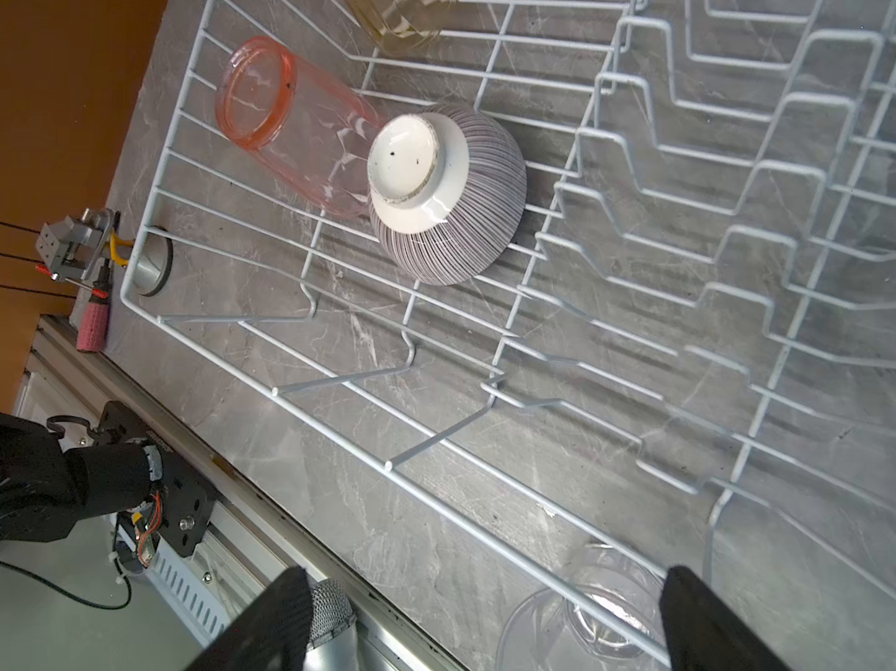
The pink tumbler, relative to the gripper: left side or right side? Answer in JSON. Answer: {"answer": "left"}
Looking at the image, is the microphone situated on the gripper's left or right? Answer in JSON. Answer: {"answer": "left"}
Along the line the hand is pointing, how far ahead of the fingertips does the pink tumbler lie (cm)? Answer in JSON. Answer: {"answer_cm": 21.8}
Still short of the microphone after the jaws advance 6.6 cm straight ahead? Answer in JSON. Answer: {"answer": true}
